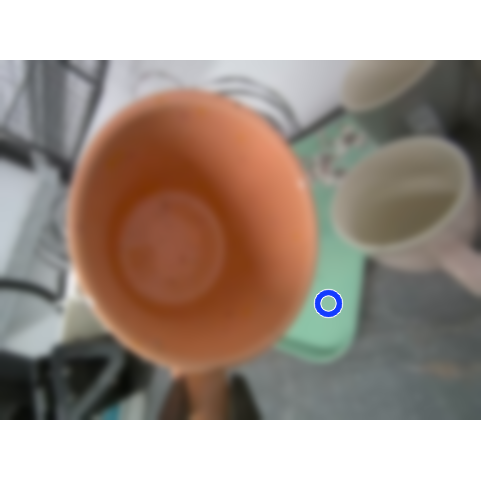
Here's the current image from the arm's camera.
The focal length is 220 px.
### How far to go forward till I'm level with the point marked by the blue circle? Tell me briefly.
Estimated 0.162 meters.

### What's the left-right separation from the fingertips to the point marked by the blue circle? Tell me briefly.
About 0.144 meters right.

